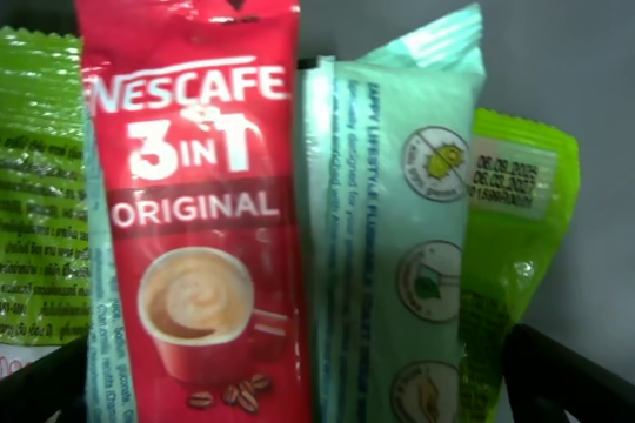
Q: After flipping this image so left swaps with right, is the bright green packet located at [25, 239] on the left or right?
A: right
Q: Would pulling the bright green packet located at [25, 239] to the right bring it closer to the centre of the photo?
A: yes
Q: Judging sizes from this photo as if everything were the same distance away, would you underestimate or overestimate the size of the bright green packet located at [25, 239] relative to the red packet located at [189, 59]?
A: underestimate
Q: Which half of the photo could you skip when looking for the red packet located at [189, 59], right or left?
A: right
